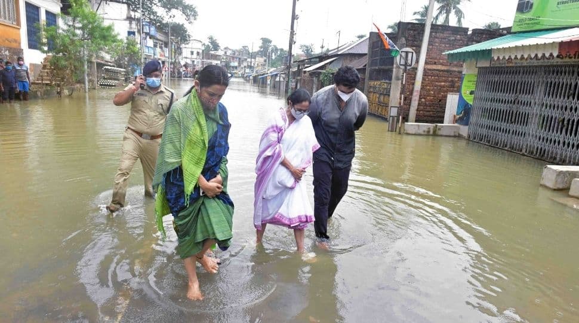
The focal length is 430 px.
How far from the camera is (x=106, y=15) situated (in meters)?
44.7

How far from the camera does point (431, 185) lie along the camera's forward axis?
6.58m

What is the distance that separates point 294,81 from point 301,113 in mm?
39702

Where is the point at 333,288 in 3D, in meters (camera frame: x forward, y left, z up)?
(3.26, -0.34, -0.97)

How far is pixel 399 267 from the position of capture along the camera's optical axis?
144 inches

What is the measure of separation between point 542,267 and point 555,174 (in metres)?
3.31

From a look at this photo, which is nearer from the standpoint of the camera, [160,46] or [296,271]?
[296,271]

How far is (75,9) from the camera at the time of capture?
17.4m

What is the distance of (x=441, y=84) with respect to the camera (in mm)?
15938

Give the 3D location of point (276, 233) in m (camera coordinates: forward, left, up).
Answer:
(4.32, 0.14, -0.73)

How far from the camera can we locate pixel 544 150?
9180 mm

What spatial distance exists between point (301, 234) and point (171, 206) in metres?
1.34

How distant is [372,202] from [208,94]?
132 inches

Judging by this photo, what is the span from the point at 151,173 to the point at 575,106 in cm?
817

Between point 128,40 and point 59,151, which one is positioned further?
point 128,40

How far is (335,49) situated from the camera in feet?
122

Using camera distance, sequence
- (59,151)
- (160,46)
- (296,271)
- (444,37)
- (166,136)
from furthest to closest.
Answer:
1. (160,46)
2. (444,37)
3. (59,151)
4. (296,271)
5. (166,136)

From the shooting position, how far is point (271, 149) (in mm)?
3557

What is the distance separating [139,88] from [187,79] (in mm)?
64244

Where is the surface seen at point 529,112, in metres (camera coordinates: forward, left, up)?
(9.73, -5.47, 1.11)

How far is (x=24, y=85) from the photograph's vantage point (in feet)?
48.4

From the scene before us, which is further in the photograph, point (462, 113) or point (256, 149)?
point (462, 113)

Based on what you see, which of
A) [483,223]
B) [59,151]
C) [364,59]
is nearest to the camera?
[483,223]
